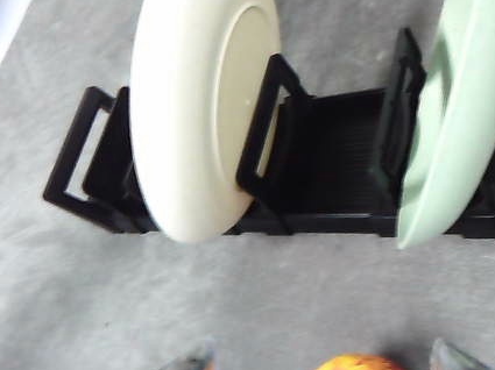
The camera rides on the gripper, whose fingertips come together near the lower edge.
<question>The plate at [206, 34]: nearer than 3.8 in to the end effector's fingertips? True or false?</question>
<answer>false</answer>
